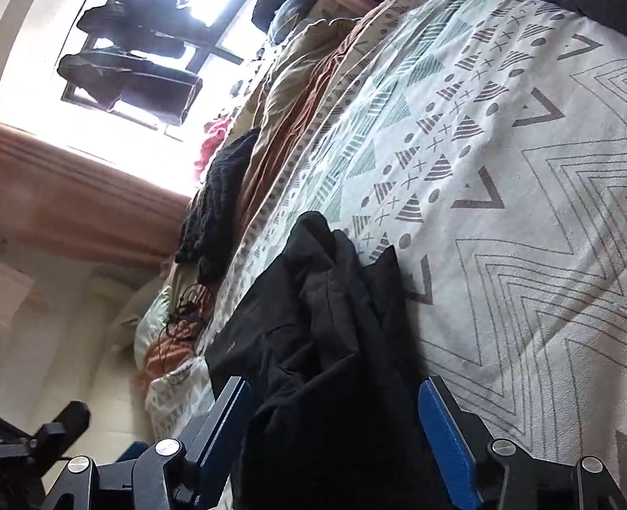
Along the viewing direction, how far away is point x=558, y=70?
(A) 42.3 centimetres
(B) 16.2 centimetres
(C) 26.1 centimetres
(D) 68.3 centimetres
B
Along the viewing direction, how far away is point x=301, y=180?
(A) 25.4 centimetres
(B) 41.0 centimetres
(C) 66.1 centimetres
C
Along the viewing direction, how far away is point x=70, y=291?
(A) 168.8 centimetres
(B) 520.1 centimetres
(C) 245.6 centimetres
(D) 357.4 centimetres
A
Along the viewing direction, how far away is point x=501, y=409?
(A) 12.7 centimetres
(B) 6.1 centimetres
A
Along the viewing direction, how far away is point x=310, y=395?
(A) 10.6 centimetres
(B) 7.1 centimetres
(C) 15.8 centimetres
C
